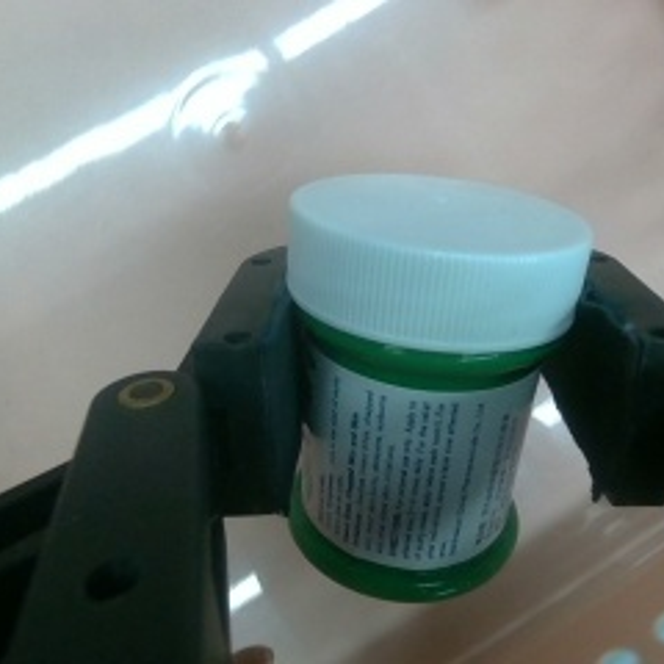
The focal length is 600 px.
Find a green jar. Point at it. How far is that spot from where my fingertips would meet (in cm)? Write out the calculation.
Where the fingertips would meet: pixel (420, 306), depth ≈ 10.8 cm
Green jar: pixel (438, 264), depth ≈ 7.7 cm
Ahead = object depth - fingertip depth = 7.7 - 10.8 = -3.1 cm
Right of the fingertips ≈ 0.1 cm
Down from the fingertips ≈ -0.4 cm
Total distance = sqrt(ahead^2 + right^2 + down^2) = sqrt((-3.1)^2 + 0.1^2 + (-0.4)^2) = 3.1 cm
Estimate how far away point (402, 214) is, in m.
0.09
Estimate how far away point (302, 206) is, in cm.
8.9
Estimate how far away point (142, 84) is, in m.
0.13
